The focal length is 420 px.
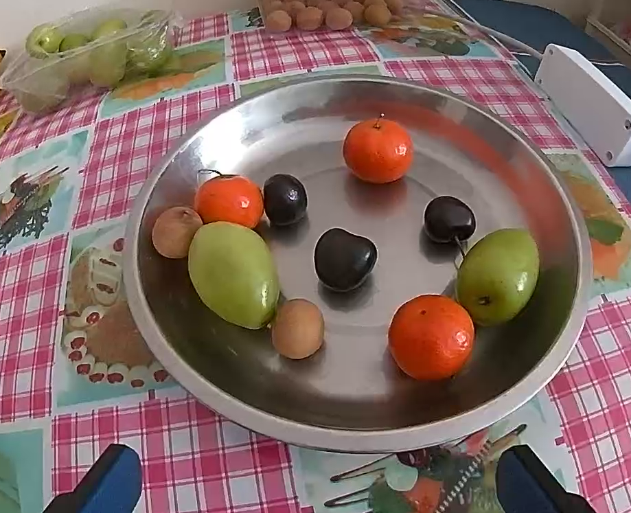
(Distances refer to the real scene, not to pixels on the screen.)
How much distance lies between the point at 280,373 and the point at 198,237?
7.3cm

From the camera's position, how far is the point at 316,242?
204 millimetres

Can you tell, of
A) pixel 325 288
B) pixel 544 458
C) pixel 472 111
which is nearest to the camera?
pixel 544 458

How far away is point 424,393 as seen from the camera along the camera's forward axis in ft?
0.554

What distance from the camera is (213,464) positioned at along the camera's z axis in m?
0.160

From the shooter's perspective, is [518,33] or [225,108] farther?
[518,33]

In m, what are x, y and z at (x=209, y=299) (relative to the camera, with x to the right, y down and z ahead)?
(-0.047, 0.018, 0.182)

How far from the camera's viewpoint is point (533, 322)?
174 millimetres

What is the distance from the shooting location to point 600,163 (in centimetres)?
26.2

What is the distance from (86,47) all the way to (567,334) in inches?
16.36

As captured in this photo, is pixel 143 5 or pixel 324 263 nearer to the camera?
pixel 324 263

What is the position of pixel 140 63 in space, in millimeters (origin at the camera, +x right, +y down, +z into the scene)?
(-159, -185, 339)

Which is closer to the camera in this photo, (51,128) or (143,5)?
(51,128)

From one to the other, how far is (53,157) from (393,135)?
0.890 feet

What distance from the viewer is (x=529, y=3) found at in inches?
18.37

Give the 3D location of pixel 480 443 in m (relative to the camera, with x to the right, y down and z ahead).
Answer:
(0.072, 0.078, 0.158)

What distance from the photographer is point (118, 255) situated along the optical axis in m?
0.231

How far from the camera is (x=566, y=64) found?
0.276m

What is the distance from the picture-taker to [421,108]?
0.260 m

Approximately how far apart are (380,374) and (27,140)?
37.0 centimetres

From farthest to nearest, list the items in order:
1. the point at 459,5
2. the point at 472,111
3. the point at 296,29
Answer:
the point at 459,5 → the point at 296,29 → the point at 472,111

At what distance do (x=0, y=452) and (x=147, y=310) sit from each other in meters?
0.125

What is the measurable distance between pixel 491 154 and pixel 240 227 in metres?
0.158
